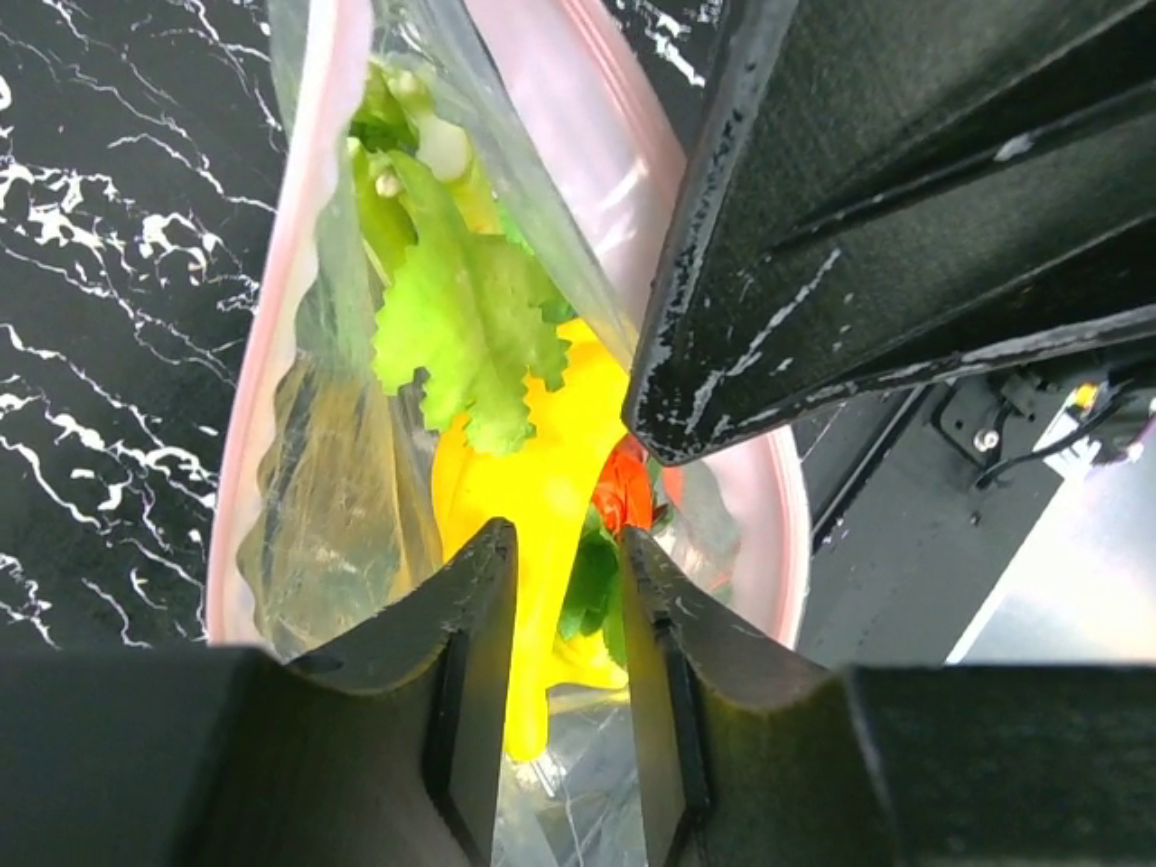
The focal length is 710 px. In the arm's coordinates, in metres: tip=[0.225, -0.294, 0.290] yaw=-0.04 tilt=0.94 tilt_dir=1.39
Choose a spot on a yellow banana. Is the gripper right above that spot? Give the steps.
Yellow banana: at (542, 452)
Spot straight below the gripper: (551, 523)
Gap right in the picture ~ -0.003 m
Gap up in the picture ~ 0.018 m
Picture right, in the arm's axes = (cos(yaw), sin(yaw)) = (cos(-0.04), sin(-0.04)) = (0.999, -0.040)
Picture up, in the arm's axes = (-sin(yaw), cos(yaw)) = (0.040, 0.999)
Move = gap right * picture right + gap up * picture up = -0.003 * (0.999, -0.040) + 0.018 * (0.040, 0.999) = (-0.002, 0.018) m
New position = tip + move = (0.225, -0.294) + (-0.002, 0.018) = (0.223, -0.276) m
Distance to move = sqrt((-0.002)**2 + 0.018**2) = 0.018 m
Lined up (within 0.02 m)? 0.018 < 0.02, so yes
